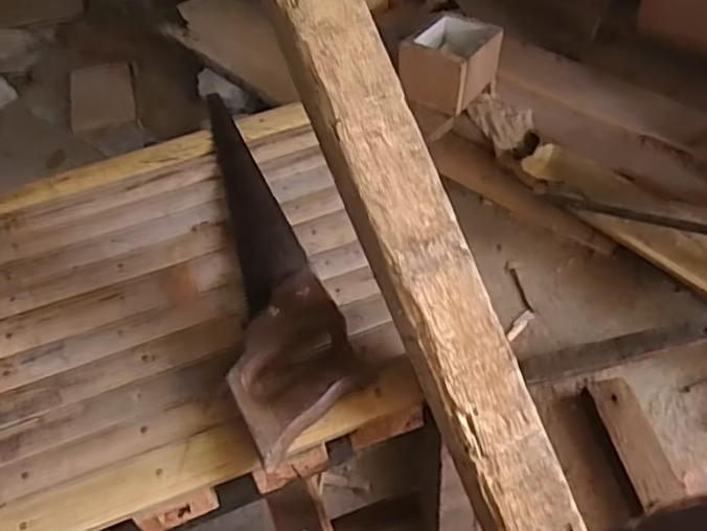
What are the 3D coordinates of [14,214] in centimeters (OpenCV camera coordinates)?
(-31.6, -4.7, 62.3)

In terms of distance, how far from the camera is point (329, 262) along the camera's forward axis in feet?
1.824

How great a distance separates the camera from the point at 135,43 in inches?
61.13

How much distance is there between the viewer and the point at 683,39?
47.91 inches

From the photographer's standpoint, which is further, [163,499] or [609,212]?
[609,212]

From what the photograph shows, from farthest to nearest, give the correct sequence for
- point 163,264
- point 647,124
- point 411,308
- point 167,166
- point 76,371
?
point 647,124 > point 167,166 > point 163,264 > point 76,371 > point 411,308

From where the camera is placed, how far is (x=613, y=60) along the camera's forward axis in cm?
127.8

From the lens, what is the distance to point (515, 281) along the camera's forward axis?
1.020m

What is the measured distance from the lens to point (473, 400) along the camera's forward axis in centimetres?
43.3

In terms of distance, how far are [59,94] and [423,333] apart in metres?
1.293

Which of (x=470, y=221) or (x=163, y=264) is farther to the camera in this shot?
(x=470, y=221)

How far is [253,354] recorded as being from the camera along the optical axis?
0.477 meters

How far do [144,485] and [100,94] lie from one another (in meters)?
1.189

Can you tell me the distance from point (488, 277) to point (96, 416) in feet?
2.225

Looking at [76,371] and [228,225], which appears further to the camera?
[228,225]

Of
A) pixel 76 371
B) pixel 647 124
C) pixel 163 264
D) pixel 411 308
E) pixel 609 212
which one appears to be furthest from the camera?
pixel 647 124

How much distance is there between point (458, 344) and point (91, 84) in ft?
4.233

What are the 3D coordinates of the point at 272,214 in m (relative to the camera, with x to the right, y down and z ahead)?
(-0.071, -0.044, 0.585)

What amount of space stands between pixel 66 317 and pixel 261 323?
0.173m

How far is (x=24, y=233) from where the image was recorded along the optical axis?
0.608m

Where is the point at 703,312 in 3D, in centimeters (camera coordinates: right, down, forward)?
(49.0, 6.5, 93.6)

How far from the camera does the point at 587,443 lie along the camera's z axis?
840 millimetres

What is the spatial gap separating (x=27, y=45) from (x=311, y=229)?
1.366 m
